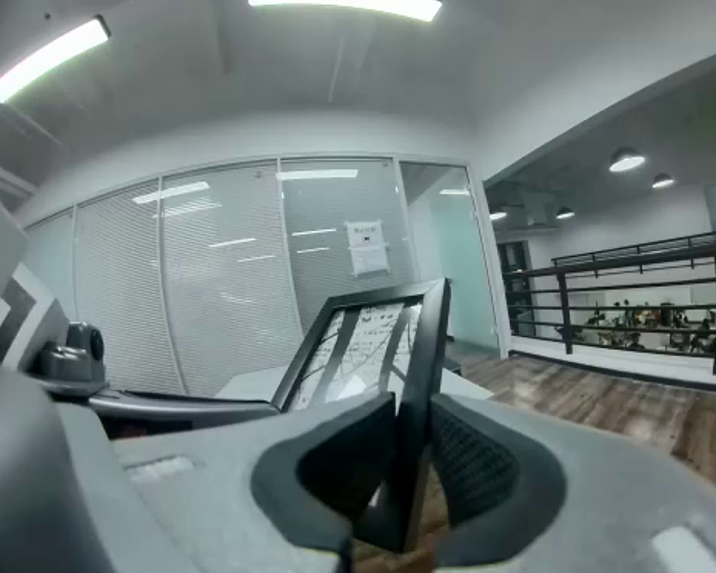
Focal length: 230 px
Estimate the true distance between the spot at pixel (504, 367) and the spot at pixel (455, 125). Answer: approx. 309.1 cm
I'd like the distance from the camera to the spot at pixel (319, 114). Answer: approx. 214.8 cm
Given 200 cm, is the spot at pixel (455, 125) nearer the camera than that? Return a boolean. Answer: false
